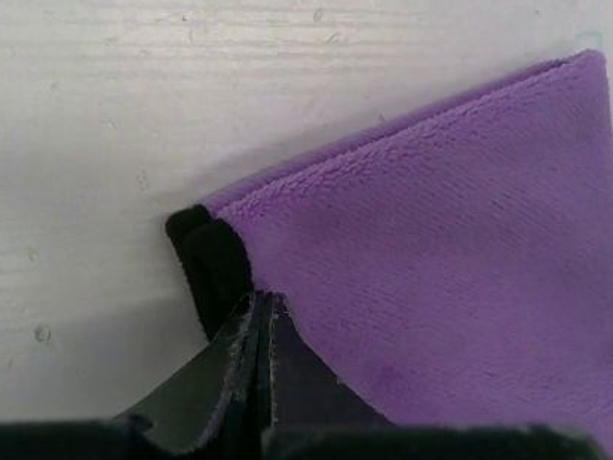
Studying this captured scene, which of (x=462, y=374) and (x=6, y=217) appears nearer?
(x=6, y=217)

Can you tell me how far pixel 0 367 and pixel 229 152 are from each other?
0.266 feet

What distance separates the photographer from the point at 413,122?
16.3cm

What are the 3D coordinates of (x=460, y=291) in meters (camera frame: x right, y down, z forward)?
(0.047, 0.019, 0.178)

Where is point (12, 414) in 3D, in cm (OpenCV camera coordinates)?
(-7.6, 4.8, 15.0)

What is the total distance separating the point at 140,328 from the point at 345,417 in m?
0.097

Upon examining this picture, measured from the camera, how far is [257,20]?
156 mm

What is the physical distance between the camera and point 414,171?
6.35 inches

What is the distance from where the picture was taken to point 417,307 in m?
0.173

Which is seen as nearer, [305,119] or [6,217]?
[6,217]

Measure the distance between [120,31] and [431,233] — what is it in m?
0.101

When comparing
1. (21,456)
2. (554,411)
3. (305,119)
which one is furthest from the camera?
(554,411)

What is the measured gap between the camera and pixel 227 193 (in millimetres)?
154

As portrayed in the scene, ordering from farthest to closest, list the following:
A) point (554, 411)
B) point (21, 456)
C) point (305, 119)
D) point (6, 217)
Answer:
point (554, 411)
point (305, 119)
point (6, 217)
point (21, 456)

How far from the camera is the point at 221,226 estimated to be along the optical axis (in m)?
0.143

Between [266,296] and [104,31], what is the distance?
7.8 cm

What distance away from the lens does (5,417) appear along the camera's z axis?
150mm

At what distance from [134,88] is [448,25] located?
0.320 feet

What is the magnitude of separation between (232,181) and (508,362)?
0.351 feet

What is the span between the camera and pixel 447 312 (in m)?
0.177

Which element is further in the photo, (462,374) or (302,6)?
(462,374)

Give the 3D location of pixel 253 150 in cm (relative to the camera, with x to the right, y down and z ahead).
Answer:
(-1.5, -2.2, 16.2)

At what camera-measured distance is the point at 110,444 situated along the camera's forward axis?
3.3 centimetres
